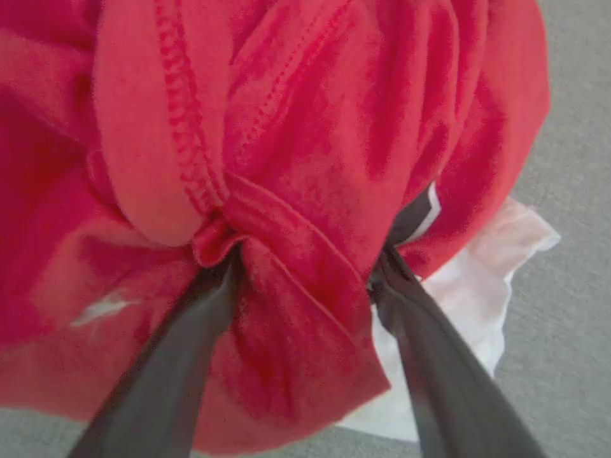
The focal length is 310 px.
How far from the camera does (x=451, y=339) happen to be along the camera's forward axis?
6.9 cm

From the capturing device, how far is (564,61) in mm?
131

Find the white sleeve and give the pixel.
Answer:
(479,280)

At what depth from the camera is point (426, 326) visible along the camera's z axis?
0.237ft

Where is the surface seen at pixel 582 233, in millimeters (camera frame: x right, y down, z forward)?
(111, 2, 125)

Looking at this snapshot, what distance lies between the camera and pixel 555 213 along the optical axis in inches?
4.87

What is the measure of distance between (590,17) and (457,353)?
0.175 meters

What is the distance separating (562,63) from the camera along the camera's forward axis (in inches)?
5.15

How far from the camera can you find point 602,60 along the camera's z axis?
0.135m

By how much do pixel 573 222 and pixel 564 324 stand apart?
0.040 m

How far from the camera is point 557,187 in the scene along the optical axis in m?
0.125

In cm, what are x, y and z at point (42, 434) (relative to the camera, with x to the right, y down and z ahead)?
(-8.8, 6.9, 9.8)

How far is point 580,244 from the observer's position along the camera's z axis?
4.90 inches
